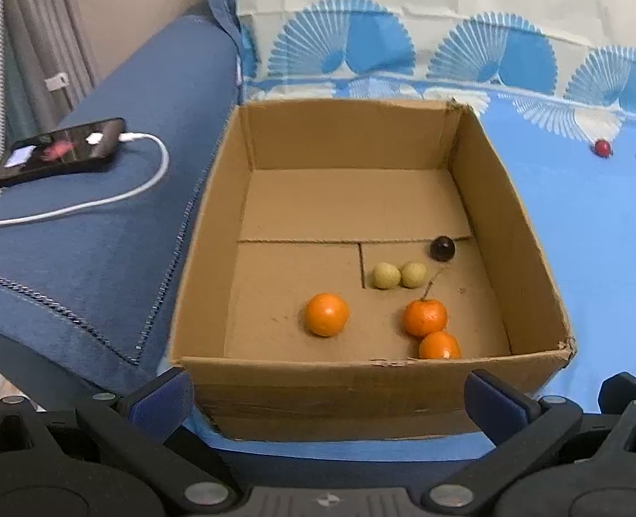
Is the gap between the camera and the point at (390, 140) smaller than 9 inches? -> nope
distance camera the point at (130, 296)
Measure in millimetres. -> I'd estimate 352 millimetres.
